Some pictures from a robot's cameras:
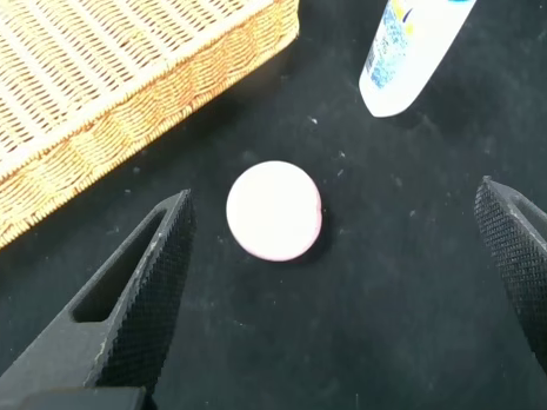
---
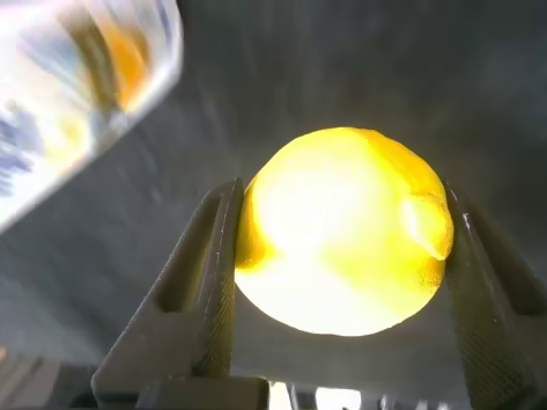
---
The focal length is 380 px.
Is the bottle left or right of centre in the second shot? Left.
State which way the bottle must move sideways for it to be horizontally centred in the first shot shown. Left.
